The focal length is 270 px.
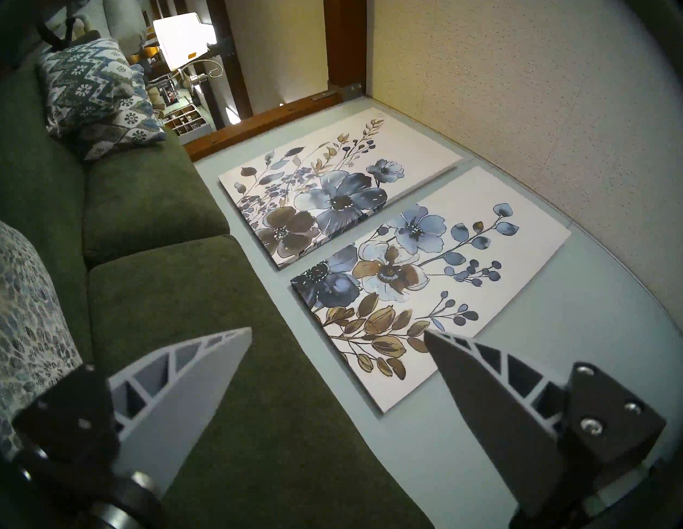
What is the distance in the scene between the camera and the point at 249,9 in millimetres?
2633

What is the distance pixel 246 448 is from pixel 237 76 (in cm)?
527.6

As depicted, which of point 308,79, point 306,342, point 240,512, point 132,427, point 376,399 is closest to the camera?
point 132,427

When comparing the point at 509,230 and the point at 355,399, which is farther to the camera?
the point at 509,230

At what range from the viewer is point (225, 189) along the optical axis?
144.9cm

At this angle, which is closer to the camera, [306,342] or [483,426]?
[483,426]

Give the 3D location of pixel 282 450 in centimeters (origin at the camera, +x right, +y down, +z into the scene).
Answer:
(-10.7, 34.1, 44.7)

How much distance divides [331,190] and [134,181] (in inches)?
34.65

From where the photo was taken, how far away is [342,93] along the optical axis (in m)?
1.982

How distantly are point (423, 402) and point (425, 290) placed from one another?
0.412m

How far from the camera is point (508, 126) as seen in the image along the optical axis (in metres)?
1.310

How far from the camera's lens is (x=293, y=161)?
60.60 inches

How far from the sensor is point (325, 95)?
1.984m

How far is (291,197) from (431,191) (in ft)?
2.400

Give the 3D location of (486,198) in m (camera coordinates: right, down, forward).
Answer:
(0.740, -0.337, 1.287)

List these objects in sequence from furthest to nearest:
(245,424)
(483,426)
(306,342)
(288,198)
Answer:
1. (288,198)
2. (306,342)
3. (245,424)
4. (483,426)

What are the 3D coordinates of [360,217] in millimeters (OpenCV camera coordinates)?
(92, -228, 1264)

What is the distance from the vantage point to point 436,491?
2.263ft

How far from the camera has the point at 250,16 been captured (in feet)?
8.965

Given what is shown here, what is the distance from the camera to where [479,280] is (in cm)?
104.2

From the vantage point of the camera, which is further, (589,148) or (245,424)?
(589,148)

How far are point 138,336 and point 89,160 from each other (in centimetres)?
91.6

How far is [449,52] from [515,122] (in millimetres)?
562
